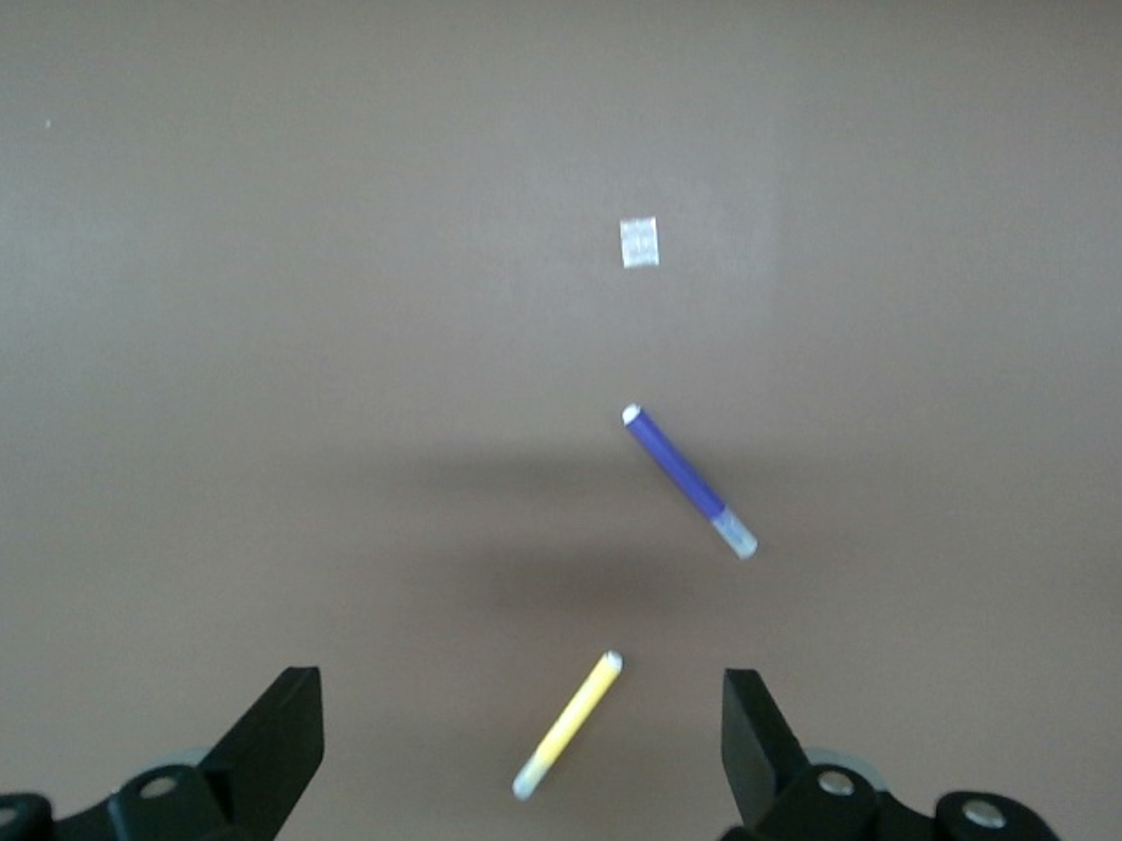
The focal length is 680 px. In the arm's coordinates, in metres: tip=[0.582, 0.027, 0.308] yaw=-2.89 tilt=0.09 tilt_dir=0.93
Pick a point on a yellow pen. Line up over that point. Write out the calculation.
Yellow pen: pixel (568, 726)
Where the gripper would land: (584, 450)
Error right in the picture ≈ -0.013 m
Error up in the picture ≈ -0.204 m
Picture right, in the arm's axes = (cos(yaw), sin(yaw)) = (cos(-2.89), sin(-2.89)) = (-0.969, -0.249)
Picture up, in the arm's axes = (-sin(yaw), cos(yaw)) = (0.249, -0.969)
Move = error right × picture right + error up × picture up = -0.013 × (-0.969, -0.249) + (-0.204) × (0.249, -0.969) = (-0.038, 0.201) m
New position = tip + move = (0.582, 0.027) + (-0.038, 0.201) = (0.544, 0.228) m
Distance to move = √((-0.038)² + 0.201²) = 0.205 m
Lined up to begin with (within 0.02 m)? 0.205 ≥ 0.02, so no
